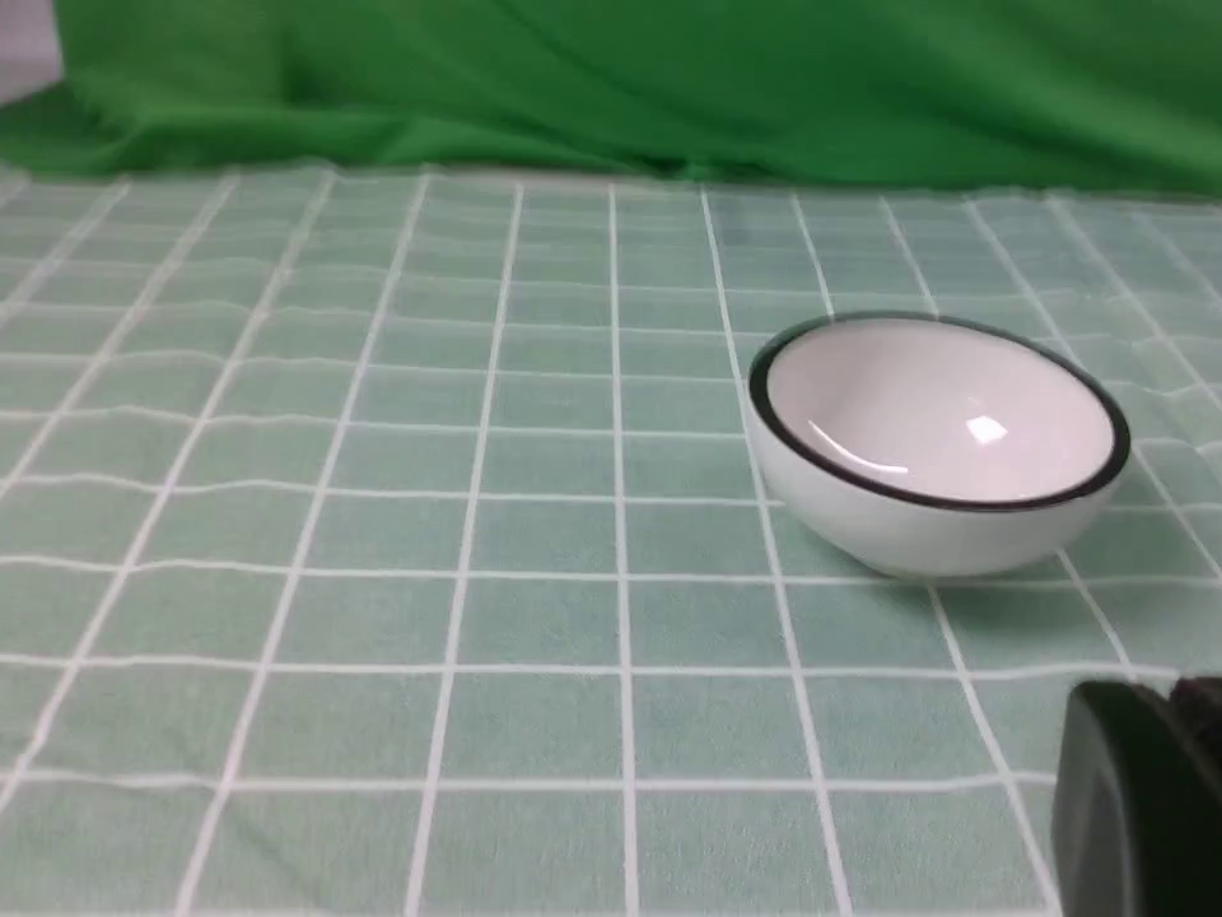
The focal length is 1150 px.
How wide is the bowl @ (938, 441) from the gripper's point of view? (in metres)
0.110
